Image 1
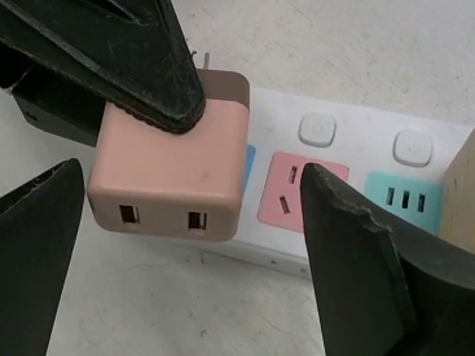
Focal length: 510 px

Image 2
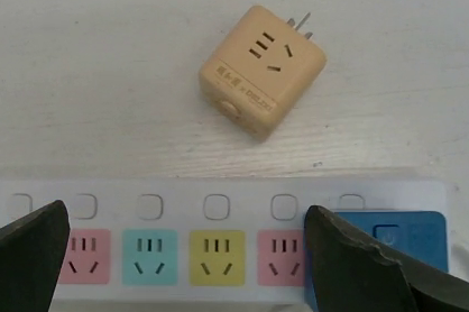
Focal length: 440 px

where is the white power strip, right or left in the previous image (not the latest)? right
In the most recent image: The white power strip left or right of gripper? left
